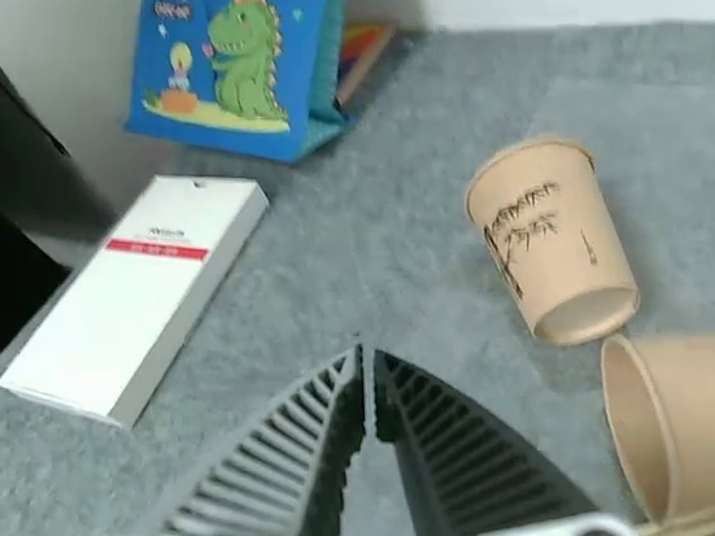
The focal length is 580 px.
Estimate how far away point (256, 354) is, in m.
0.35
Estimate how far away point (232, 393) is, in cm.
33.8
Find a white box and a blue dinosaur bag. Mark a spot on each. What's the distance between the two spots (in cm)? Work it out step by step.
White box: at (127, 290), depth ~ 38.5 cm
Blue dinosaur bag: at (244, 43), depth ~ 44.6 cm
Difference across the image ~ 19.4 cm
Depth difference = 44.6 - 38.5 = 6.1 cm
Distance = sqrt(difference across the image**2 + depth difference**2) = sqrt(19.4**2 + 6.1**2) = 20.3 cm
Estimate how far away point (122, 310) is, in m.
0.38
